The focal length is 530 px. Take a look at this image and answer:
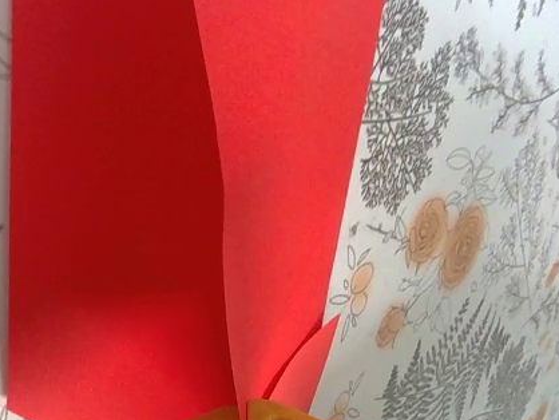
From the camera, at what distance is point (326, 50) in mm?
134

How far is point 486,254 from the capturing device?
266 millimetres

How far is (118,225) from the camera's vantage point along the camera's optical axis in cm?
10.0

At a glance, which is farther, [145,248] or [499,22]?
[499,22]

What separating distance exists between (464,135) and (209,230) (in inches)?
5.16

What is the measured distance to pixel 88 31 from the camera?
0.087m

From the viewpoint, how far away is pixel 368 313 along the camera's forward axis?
7.59 inches

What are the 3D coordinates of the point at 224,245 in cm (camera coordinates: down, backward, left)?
(0.8, -12.3, 1.3)

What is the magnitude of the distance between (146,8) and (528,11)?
18.1 centimetres

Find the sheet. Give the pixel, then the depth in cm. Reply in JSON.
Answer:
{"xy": [149, 179], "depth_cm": 10.2}

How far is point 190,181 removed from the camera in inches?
4.30

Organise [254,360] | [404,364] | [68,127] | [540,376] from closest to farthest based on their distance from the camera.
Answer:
1. [68,127]
2. [254,360]
3. [404,364]
4. [540,376]

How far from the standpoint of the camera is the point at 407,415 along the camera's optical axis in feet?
0.826

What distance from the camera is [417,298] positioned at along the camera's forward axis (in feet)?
0.727

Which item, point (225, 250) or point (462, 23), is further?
point (462, 23)

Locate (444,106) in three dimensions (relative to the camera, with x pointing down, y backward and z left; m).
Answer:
(-0.036, -0.190, -0.057)

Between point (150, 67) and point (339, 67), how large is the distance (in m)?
0.059

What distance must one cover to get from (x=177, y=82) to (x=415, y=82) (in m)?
0.095
